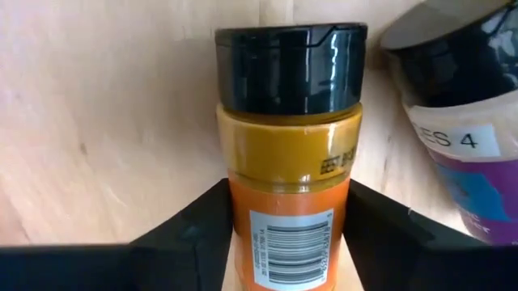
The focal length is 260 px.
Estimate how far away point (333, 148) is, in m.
0.072
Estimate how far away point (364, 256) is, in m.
0.081
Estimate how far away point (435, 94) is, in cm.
7.6
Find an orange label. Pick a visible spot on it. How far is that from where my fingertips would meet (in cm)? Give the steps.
Where the fingertips would meet: pixel (283, 189), depth ~ 10.9 cm
Orange label: pixel (288, 225), depth ~ 8.0 cm
Ahead = object depth - fingertip depth = 8.0 - 10.9 = -2.9 cm
Right of the fingertips ~ -0.1 cm
Down from the fingertips ~ 0.6 cm
Total distance = sqrt(ahead**2 + right**2 + down**2) = sqrt((-2.9)**2 + (-0.1)**2 + 0.6**2) = 3.0 cm
